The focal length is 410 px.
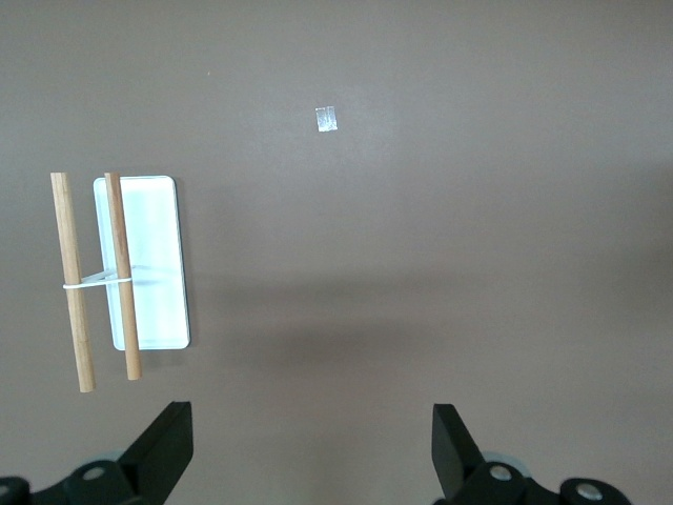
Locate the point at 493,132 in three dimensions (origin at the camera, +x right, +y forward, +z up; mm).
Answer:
(203, 534, 165)

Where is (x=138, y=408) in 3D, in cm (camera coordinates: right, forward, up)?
(-29.7, 59.6, -22.3)

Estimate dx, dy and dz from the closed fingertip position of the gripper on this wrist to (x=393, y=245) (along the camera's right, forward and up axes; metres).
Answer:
(0.084, 0.394, 0.078)

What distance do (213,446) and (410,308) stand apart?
0.358 metres

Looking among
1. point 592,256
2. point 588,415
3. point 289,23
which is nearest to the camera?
point 289,23

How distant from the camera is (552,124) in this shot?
53.2cm

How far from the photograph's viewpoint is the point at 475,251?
1.836 ft

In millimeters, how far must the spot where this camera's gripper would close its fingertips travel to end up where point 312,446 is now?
495

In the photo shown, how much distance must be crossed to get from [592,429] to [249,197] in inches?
23.80

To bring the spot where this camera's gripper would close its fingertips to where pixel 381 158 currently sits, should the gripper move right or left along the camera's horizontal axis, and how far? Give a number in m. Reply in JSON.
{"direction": "right", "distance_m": 0.065}

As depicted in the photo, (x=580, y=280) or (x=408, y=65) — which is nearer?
(x=408, y=65)

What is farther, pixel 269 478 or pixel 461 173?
pixel 269 478

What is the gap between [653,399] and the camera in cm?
59.5

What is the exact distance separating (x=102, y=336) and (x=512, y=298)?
584 mm

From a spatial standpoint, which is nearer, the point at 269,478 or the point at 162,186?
the point at 162,186

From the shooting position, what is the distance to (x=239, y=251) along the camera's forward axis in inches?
22.01

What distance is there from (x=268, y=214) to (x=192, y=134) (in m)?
0.143

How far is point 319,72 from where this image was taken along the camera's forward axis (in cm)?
52.2

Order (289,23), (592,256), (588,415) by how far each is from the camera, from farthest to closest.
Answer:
(588,415), (592,256), (289,23)

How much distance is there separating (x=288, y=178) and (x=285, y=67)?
0.459 feet

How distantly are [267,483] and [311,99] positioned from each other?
0.561m

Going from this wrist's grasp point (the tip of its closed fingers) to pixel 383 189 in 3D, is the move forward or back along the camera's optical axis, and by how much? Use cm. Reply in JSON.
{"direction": "forward", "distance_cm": 38.2}

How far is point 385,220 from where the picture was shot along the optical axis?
553mm

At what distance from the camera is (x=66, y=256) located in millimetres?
423

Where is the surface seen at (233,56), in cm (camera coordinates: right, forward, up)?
(-13.5, 51.9, 25.7)

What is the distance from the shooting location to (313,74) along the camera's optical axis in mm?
522

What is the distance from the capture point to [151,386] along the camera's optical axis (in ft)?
1.937
